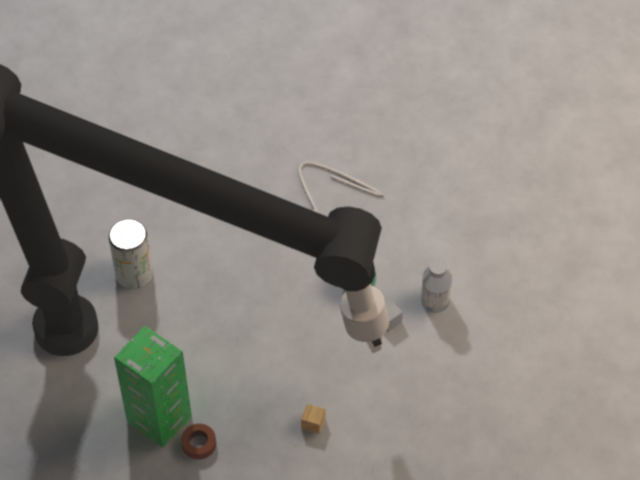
1. Would you say the can seen at (131, 254) lies more than 4 feet from where the camera is?
(1) No
(2) Yes
(2) Yes
2. How far into the scene is the bottle seen at (436, 287), counting from the camera?
(1) 9.8 feet
(2) 4.6 feet
(1) 9.8 feet
3. What's the camera depth reading for the spot at (47, 239)?
(1) 9.1 feet
(2) 13.0 feet
(3) 6.4 feet
(4) 18.5 feet
(1) 9.1 feet
4. need distance the can seen at (131, 254) to the bottle seen at (436, 287)
(1) 1.7 feet
(2) 1.0 feet
(1) 1.7 feet
5. the spot at (278, 105) further from lens than the spot at (151, 375)
(1) No
(2) Yes
(2) Yes
